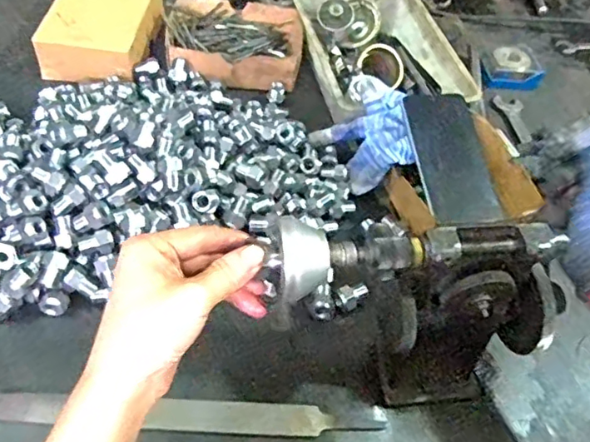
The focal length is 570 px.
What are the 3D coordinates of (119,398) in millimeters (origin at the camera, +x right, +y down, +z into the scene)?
(-90, 90, 289)

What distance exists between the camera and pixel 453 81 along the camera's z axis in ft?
2.298

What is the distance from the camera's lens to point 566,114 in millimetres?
788

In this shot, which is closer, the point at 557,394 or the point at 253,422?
the point at 253,422

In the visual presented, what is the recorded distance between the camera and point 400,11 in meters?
0.795

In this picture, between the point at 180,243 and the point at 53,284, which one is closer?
the point at 180,243

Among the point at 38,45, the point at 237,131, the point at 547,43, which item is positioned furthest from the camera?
the point at 547,43

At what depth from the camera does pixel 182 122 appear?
55.1 cm

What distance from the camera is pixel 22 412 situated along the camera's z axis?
0.437 metres

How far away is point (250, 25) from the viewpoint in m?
0.757

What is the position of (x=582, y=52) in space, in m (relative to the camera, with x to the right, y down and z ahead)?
(0.437, -0.257, 0.879)

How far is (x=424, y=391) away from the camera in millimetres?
497

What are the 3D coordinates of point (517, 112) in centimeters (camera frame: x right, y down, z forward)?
(29.1, -14.3, 75.5)

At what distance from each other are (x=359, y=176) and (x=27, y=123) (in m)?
0.375

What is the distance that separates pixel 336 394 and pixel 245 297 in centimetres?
16.9

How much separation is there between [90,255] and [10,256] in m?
0.069

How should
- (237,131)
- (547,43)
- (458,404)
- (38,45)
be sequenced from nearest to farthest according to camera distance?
(458,404) < (237,131) < (38,45) < (547,43)

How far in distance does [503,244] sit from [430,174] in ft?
0.715

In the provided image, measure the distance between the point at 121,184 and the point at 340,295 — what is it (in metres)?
0.221

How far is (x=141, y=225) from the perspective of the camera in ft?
1.577

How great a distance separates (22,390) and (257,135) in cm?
32.8

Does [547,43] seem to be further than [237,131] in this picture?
Yes

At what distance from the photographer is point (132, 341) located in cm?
30.3
